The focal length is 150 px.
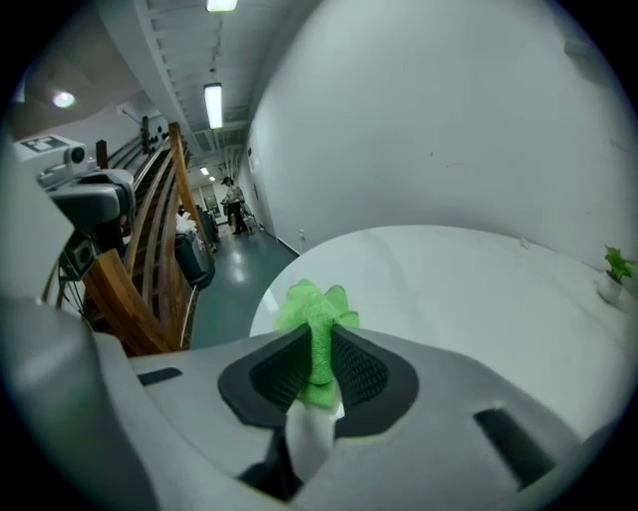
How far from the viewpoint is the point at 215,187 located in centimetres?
389.9

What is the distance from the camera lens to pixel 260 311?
197 millimetres

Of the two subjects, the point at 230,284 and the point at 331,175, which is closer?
the point at 331,175

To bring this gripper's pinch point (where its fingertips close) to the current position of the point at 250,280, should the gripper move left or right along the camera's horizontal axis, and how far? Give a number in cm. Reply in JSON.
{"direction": "left", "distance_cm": 80.5}

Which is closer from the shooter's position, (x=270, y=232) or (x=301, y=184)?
(x=301, y=184)

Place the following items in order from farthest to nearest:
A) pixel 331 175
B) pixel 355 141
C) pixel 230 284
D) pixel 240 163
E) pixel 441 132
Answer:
pixel 240 163 > pixel 230 284 > pixel 331 175 > pixel 355 141 > pixel 441 132

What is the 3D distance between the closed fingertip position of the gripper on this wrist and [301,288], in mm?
32

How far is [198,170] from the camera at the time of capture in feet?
11.358

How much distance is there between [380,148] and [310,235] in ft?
3.194

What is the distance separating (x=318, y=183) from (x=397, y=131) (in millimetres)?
651

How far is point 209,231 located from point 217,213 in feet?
5.074

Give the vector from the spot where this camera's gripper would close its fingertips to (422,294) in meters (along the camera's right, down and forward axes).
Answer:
(0.148, 0.008, 0.074)

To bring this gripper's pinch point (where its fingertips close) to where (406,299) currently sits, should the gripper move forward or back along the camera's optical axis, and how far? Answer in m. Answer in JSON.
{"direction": "forward", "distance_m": 0.073}

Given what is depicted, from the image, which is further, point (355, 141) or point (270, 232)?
point (270, 232)

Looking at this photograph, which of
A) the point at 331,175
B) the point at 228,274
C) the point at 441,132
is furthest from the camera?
the point at 228,274

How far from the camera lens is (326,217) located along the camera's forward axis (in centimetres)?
107.0

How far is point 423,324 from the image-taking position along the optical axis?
5.56 inches

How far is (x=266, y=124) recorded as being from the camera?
1503 mm

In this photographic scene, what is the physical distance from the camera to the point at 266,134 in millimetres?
1596

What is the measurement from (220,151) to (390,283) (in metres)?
4.784

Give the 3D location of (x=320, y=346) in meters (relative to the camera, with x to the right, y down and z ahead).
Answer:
(0.000, 0.072, 0.101)

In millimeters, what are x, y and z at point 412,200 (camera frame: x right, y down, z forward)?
(350, -193, 506)

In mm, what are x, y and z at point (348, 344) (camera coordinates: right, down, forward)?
(17, 57, 82)

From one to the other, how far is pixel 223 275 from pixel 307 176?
1663 mm

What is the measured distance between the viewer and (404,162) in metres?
0.476

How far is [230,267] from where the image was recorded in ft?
6.561

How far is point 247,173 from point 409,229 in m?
3.939
